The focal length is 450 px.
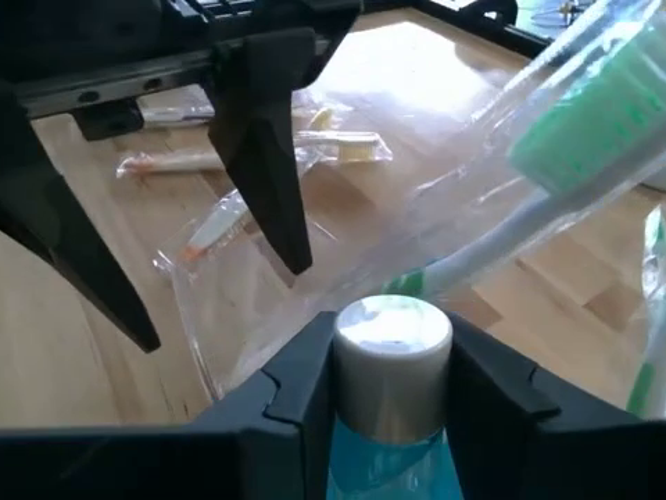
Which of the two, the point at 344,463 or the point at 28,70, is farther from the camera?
the point at 28,70

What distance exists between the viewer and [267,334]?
0.224 metres

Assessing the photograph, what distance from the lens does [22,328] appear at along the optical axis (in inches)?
8.77

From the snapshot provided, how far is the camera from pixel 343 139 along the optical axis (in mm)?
342

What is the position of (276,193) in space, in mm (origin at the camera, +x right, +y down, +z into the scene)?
(-19, -19, 150)

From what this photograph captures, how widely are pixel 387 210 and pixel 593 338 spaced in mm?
141

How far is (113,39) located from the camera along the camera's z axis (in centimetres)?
13.7

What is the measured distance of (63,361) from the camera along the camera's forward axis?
21.0 centimetres

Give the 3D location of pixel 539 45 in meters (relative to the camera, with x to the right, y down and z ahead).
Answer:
(0.231, -0.229, 0.492)

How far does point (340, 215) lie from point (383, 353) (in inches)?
8.48

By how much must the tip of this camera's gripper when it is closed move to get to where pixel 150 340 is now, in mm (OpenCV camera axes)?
(-66, 8, 21)

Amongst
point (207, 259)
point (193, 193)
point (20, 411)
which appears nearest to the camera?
point (20, 411)

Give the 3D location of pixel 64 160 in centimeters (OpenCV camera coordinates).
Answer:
(-19.4, -6.5, 32.7)

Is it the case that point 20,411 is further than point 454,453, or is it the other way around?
point 20,411

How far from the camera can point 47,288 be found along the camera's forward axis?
0.793 feet

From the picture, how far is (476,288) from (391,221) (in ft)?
0.236

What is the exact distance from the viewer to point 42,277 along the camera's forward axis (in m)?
0.247

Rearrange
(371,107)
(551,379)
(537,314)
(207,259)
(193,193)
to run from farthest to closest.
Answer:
(371,107) > (193,193) > (207,259) > (537,314) > (551,379)

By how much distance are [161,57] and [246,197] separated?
5.5cm

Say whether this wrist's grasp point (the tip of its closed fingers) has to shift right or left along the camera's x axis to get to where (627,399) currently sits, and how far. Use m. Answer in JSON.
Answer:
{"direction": "right", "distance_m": 0.120}

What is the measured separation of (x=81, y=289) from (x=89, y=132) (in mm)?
74

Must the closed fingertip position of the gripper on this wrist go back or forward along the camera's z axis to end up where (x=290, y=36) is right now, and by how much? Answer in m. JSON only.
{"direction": "forward", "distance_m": 0.045}

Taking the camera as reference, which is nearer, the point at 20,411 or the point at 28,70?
the point at 28,70

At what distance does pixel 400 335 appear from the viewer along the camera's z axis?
8.4cm

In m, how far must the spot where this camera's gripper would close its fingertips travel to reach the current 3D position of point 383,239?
0.166

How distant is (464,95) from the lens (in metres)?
0.423

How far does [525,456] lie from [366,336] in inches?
1.32
